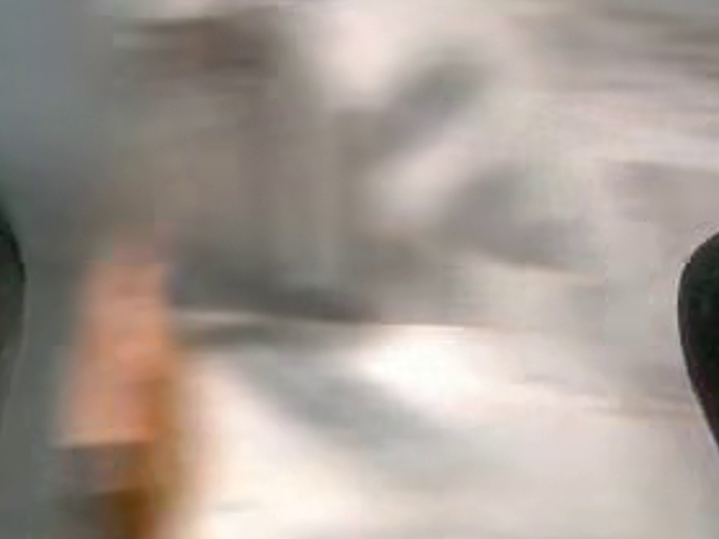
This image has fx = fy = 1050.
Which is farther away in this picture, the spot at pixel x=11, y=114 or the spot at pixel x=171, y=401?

the spot at pixel x=171, y=401

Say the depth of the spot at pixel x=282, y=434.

0.968 meters

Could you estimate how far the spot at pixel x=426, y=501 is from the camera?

0.961 meters

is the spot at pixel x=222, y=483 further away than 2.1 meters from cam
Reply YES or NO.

NO

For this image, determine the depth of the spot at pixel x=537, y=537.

0.967 meters

